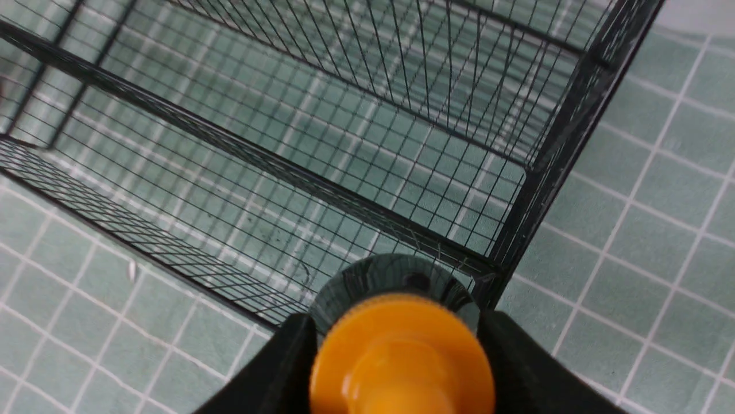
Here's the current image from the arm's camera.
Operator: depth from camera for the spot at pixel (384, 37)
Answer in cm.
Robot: From the viewpoint of this photo, the spot at pixel (384, 37) is 39.7 cm away.
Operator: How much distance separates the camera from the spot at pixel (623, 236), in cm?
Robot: In camera coordinates, the spot at pixel (623, 236) has a depth of 35.0 cm.
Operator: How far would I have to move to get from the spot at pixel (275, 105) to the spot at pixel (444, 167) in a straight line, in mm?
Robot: distance from the spot at pixel (275, 105) to the spot at pixel (444, 167) is roughly 139 mm
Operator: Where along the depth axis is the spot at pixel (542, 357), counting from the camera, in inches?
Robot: The z-distance from the camera to the spot at pixel (542, 357) is 3.6 in.
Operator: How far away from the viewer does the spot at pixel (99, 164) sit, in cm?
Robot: The z-distance from the camera to the spot at pixel (99, 164) is 42.0 cm.
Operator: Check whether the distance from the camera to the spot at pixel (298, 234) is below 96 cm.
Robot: yes
